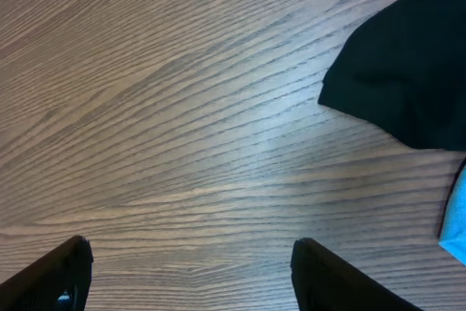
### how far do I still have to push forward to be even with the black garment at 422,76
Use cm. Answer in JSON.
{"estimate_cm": 13.1}

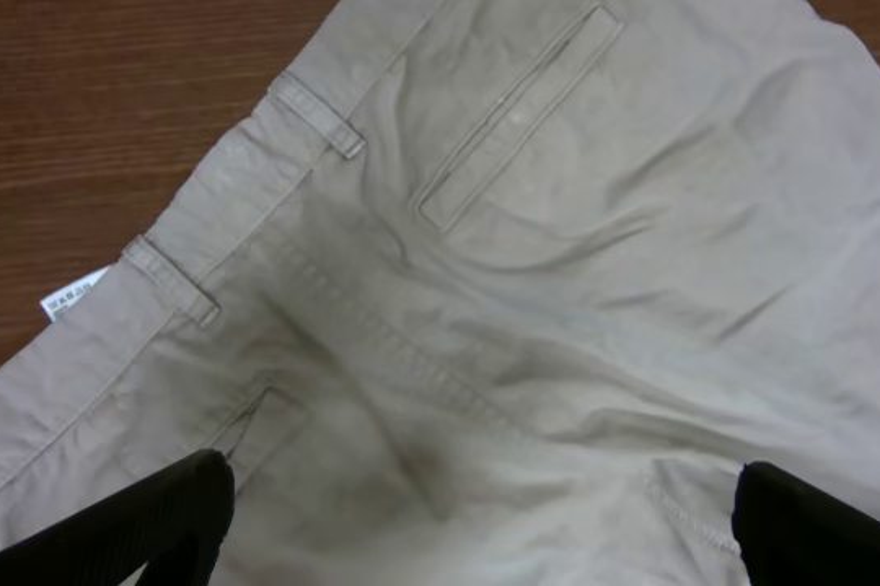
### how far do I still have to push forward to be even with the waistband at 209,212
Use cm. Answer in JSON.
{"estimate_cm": 18.5}

